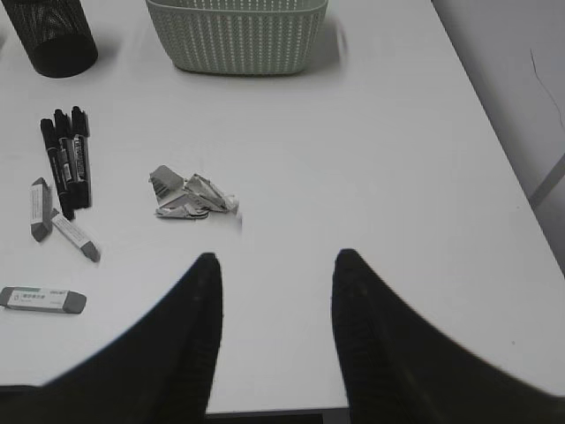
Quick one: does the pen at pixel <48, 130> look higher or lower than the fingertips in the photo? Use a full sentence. The pen at pixel <48, 130> is higher in the photo.
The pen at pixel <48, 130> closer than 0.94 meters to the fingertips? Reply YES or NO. YES.
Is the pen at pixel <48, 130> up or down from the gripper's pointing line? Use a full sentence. For pointing at the pen at pixel <48, 130>, the required vertical shift in the gripper's frame is down.
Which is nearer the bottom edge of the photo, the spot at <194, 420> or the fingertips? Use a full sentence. The spot at <194, 420> is nearer the bottom of the photo than the fingertips.
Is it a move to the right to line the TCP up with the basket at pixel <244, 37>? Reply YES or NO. NO.
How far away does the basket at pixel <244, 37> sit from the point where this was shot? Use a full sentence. The basket at pixel <244, 37> has a depth from the camera of 0.470 meters.
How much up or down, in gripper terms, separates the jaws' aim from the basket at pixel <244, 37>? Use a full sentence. The gripper's vertical error to the basket at pixel <244, 37>, expressed in its own frame, is 0.034 meters up.
